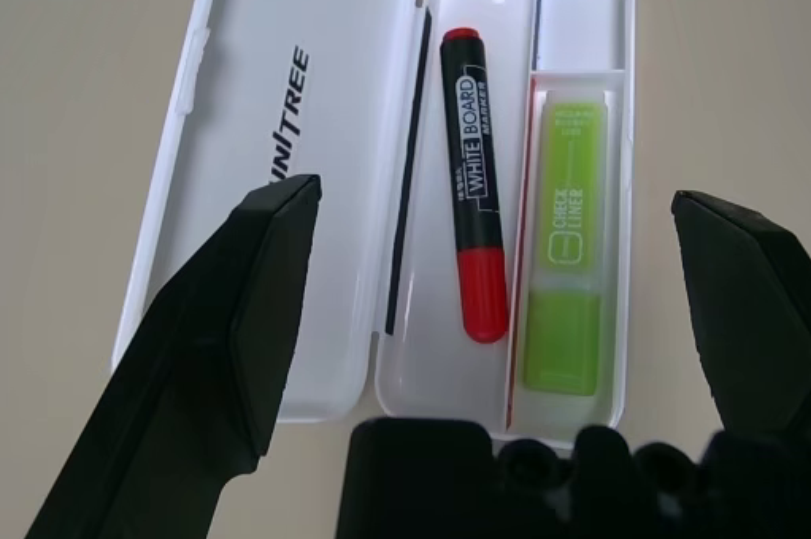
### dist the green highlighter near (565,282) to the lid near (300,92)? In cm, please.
11.6 cm

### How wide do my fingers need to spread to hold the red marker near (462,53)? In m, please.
0.016 m

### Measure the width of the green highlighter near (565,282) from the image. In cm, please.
2.3 cm

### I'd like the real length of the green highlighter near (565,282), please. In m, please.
0.112 m

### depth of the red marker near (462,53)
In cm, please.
25.4 cm

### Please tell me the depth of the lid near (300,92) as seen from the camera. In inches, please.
8.9 in

